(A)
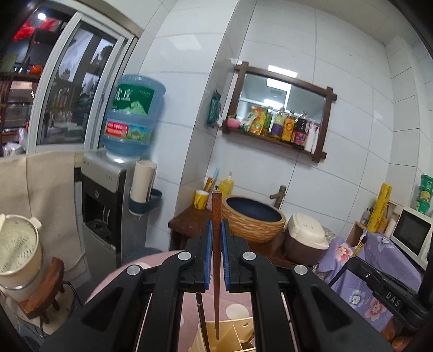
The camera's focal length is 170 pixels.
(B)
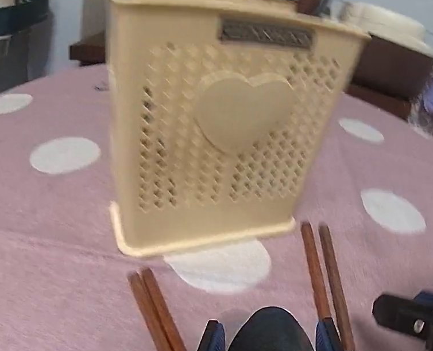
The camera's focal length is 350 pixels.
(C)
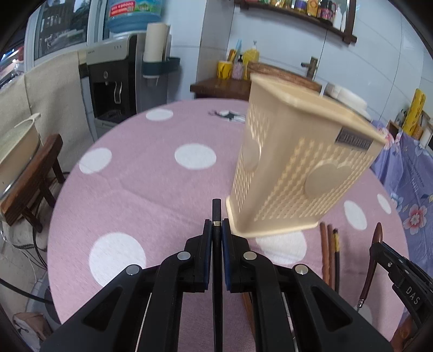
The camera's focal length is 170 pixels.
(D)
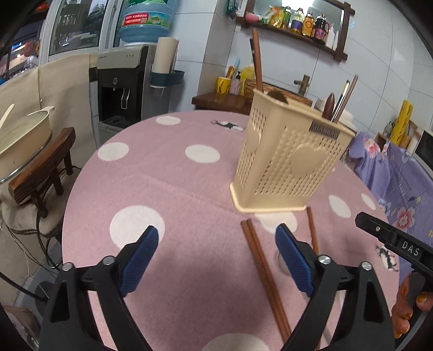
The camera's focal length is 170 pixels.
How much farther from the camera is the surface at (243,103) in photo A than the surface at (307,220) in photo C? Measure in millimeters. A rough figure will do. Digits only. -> 898
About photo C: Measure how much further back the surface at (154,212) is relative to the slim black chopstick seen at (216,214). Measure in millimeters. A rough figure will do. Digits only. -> 63
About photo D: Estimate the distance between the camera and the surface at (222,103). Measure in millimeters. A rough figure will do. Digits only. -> 719
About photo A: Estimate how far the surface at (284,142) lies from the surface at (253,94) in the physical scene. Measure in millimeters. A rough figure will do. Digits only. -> 419
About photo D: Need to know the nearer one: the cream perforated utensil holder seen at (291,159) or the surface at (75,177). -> cream perforated utensil holder seen at (291,159)
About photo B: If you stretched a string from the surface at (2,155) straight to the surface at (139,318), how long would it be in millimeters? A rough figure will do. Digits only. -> 239
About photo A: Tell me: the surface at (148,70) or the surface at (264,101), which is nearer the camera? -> surface at (148,70)
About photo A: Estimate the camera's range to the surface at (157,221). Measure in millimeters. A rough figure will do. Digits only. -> 909
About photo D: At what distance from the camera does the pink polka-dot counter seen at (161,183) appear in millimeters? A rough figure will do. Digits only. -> 242
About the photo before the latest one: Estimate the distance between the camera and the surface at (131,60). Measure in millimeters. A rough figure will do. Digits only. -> 435
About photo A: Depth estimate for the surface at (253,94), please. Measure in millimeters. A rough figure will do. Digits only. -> 1052
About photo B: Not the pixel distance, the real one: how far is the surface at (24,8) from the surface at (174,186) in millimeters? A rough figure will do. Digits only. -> 667
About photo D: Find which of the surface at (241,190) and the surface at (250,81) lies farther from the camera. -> surface at (250,81)
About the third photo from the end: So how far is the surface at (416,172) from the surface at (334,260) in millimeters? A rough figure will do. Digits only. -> 239
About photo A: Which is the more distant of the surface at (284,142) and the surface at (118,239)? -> surface at (284,142)
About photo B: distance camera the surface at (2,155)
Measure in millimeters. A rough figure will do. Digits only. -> 309
